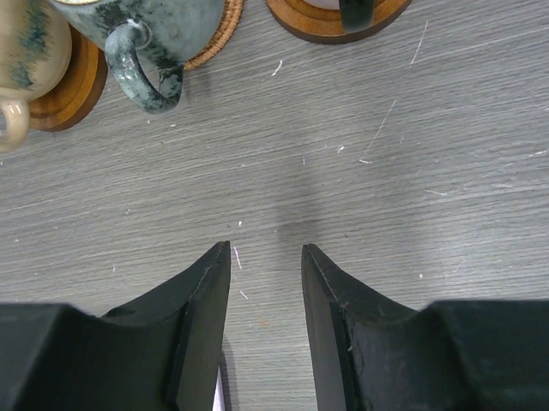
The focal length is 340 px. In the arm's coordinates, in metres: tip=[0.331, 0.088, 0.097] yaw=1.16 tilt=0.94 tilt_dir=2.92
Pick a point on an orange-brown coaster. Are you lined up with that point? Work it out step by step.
Orange-brown coaster: pixel (315, 25)
Going straight down, the gripper lands at: (298, 240)
Offset right in the picture ≈ 0.015 m
Offset up in the picture ≈ 0.138 m
Picture right, in the arm's axes = (cos(yaw), sin(yaw)) = (cos(1.16), sin(1.16)) = (0.399, 0.917)
Picture up, in the arm's axes = (-sin(yaw), cos(yaw)) = (-0.917, 0.399)
Move = offset right × picture right + offset up × picture up = 0.015 × (0.399, 0.917) + 0.138 × (-0.917, 0.399) = (-0.121, 0.069) m
New position = tip + move = (0.331, 0.088) + (-0.121, 0.069) = (0.210, 0.157) m
Length of the move = √((-0.121)² + 0.069²) = 0.139 m
Lined up (within 0.02 m)? 0.139 ≥ 0.02, so no
